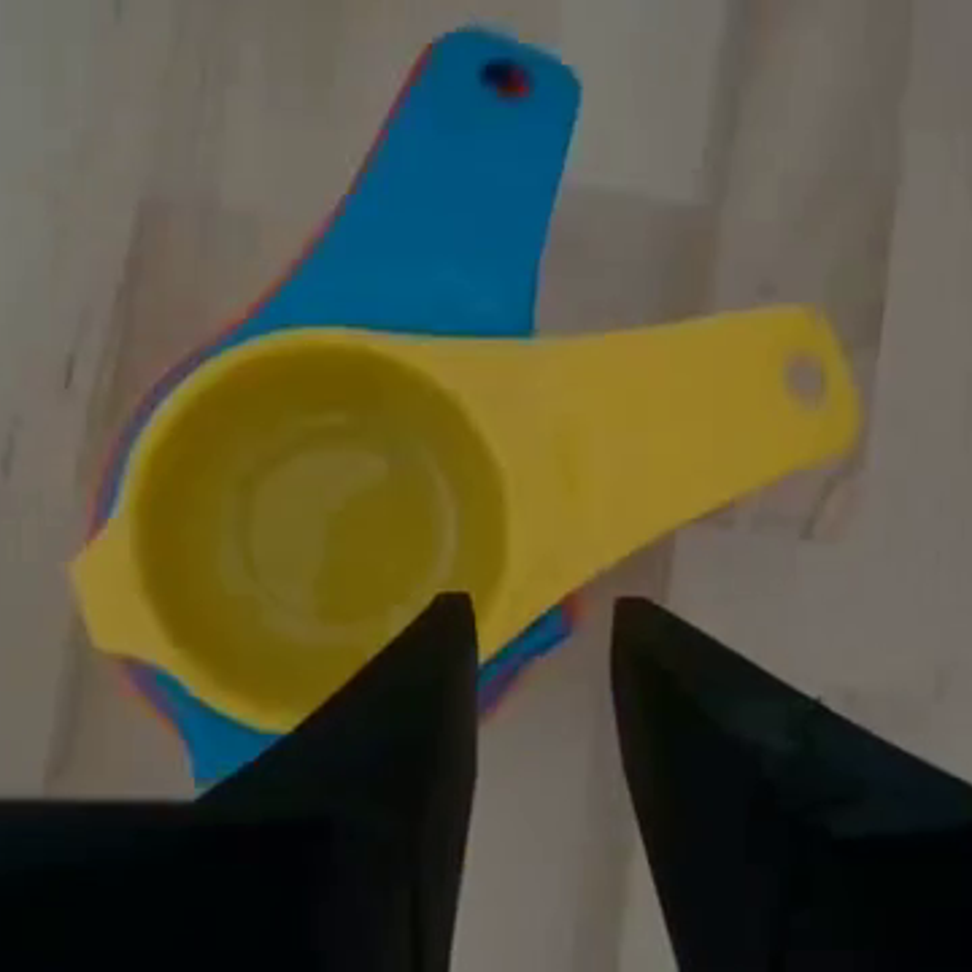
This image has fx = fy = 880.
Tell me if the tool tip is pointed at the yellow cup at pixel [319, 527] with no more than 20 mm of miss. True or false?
false
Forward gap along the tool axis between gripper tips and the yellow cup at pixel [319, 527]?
56 mm more.
